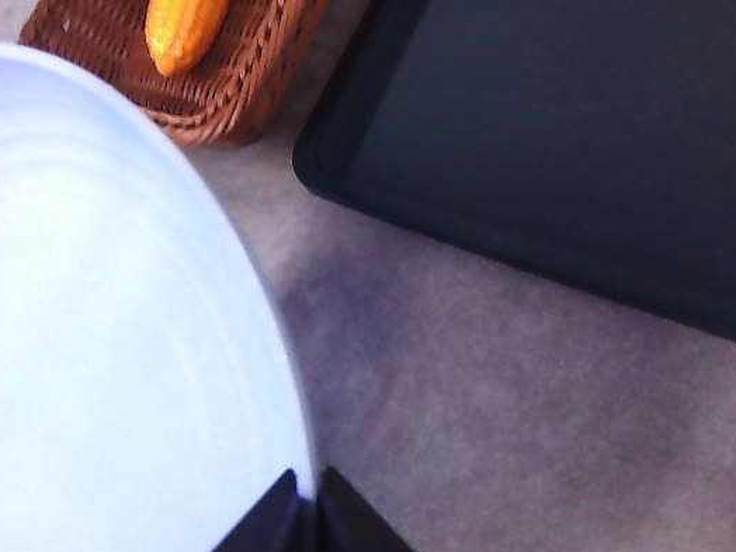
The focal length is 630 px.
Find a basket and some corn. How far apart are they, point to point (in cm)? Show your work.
Basket: pixel (222, 101), depth: about 31.0 cm
Corn: pixel (181, 27), depth: about 36.5 cm
Difference across the image: about 7.0 cm
Depth difference = 36.5 - 31.0 = 5.5 cm
Straight-line distance = sqrt(difference across the image^2 + depth difference^2) = sqrt(7.0^2 + 5.5^2) = 8.9 cm
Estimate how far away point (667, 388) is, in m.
0.251
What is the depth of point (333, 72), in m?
0.364
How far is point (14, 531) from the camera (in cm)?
18.4
